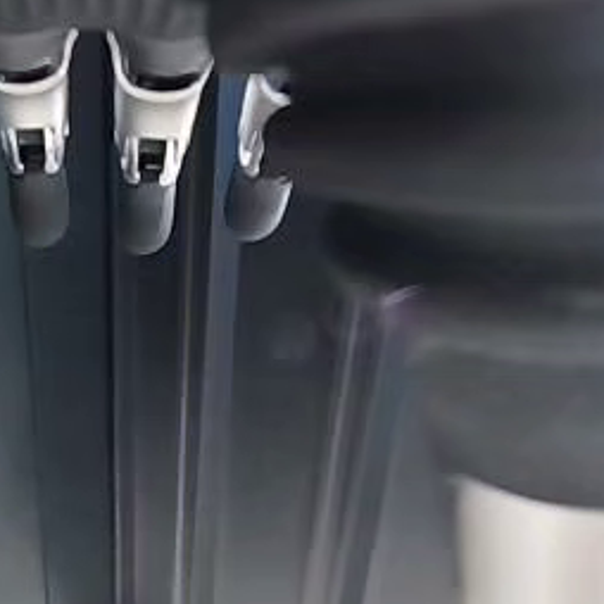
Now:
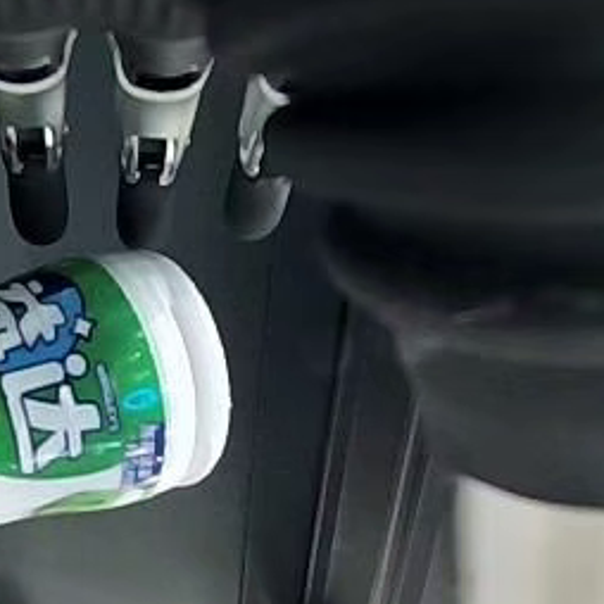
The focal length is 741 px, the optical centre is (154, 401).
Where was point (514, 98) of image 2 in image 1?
on the gripper
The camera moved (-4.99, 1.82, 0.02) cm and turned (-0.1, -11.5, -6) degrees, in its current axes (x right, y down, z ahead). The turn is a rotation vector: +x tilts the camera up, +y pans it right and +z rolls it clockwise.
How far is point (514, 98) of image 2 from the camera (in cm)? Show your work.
In image 1: it moves with the camera, so can't triangulate
Depth: about 4.7 cm
